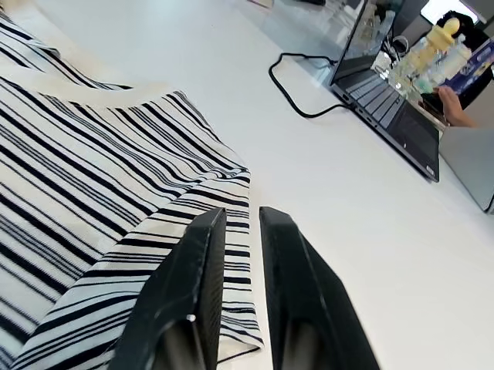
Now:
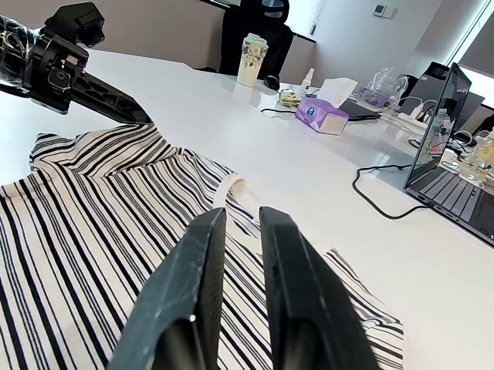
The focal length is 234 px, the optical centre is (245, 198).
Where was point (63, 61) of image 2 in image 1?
out of view
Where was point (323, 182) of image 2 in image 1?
[227, 59]
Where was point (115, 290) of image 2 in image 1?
out of view
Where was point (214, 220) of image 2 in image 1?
on the gripper
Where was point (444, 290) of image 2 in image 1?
[344, 199]
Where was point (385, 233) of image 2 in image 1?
[293, 132]
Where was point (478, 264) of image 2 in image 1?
[384, 171]
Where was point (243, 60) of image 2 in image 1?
out of view
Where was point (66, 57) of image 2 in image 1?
out of view
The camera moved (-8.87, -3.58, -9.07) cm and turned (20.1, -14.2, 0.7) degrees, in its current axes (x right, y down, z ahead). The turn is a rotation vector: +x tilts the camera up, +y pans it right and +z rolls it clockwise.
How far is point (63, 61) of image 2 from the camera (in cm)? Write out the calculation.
Same point in image 1: out of view, so can't triangulate
Estimated depth ≈ 20.8 cm
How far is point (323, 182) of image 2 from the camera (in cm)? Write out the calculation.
Same point in image 1: (227, 59)
Lens distortion: small
With the camera's turn undone = (227, 59) rotated by (-20.1, 14.2, -0.7) degrees = (284, 153)
Parallax in x = 284 - 323 = -39 px
Pixels from centre = 284 - 245 = 39 px
Depth = (focal length * move right - pixels from centre * move ahead) / parallax = (234 * (-8.87) - 39 * (-9.07)) / (-39) = (-2075.58 - (-353.73)) / (-39) = -1721.85 / (-39) = 44.1 cm
